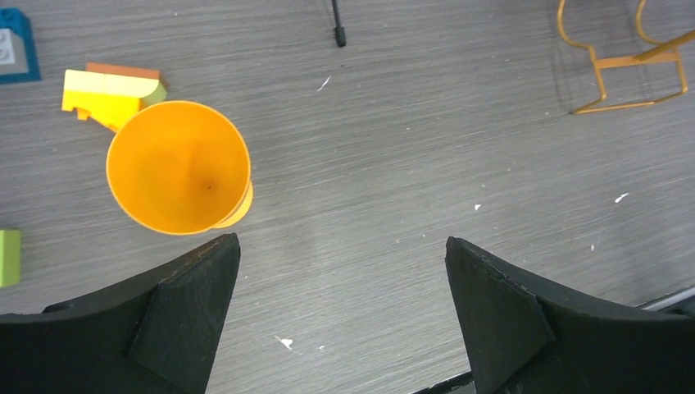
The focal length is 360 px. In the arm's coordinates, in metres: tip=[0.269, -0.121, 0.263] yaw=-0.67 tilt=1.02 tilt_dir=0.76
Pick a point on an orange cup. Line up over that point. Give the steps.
Orange cup: pixel (177, 158)
Going straight down, the gripper lands at: (292, 242)
Error right in the picture ≈ -0.102 m
Error up in the picture ≈ 0.068 m
Picture right, in the arm's axes = (cos(yaw), sin(yaw)) = (cos(-0.67), sin(-0.67)) = (0.784, -0.621)
Picture up, in the arm's axes = (-sin(yaw), cos(yaw)) = (0.621, 0.784)
Move = error right · picture right + error up · picture up = -0.102 · (0.784, -0.621) + 0.068 · (0.621, 0.784) = (-0.038, 0.117) m
Goal = tip + move = (0.269, -0.121) + (-0.038, 0.117) = (0.231, -0.004) m
Distance to move = √((-0.038)² + 0.117²) = 0.123 m
Lined up already (within 0.02 m)? 0.123 ≥ 0.02, so no
